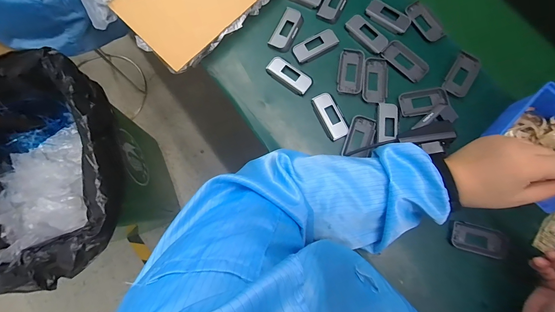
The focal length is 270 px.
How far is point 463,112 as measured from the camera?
0.411 meters

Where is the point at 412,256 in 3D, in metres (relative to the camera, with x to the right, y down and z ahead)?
(0.208, 0.154, 0.412)

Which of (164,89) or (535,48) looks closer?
(535,48)

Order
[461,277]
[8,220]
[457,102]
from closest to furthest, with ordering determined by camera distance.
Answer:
[461,277], [457,102], [8,220]

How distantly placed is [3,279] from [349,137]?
66.4 cm

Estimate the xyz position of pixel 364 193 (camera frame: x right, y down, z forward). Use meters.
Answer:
(0.106, 0.045, 0.327)

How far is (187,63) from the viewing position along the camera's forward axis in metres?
0.420

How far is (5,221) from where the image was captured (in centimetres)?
59.8

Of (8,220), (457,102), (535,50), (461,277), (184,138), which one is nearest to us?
(461,277)

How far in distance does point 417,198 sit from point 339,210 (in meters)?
0.090

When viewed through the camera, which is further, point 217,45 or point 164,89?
point 164,89

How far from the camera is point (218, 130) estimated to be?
1176 millimetres

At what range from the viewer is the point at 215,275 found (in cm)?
17.9

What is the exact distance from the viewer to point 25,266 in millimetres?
489

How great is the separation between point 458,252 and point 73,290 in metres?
1.273

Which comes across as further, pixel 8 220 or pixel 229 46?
pixel 8 220

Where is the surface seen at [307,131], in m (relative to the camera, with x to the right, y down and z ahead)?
(0.047, -0.039, 0.425)

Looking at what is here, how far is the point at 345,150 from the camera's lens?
41.1 cm

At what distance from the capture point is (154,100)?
1201mm

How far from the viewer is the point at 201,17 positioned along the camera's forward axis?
435mm

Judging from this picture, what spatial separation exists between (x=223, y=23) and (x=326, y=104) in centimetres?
20.9

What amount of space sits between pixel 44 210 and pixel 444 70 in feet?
2.716
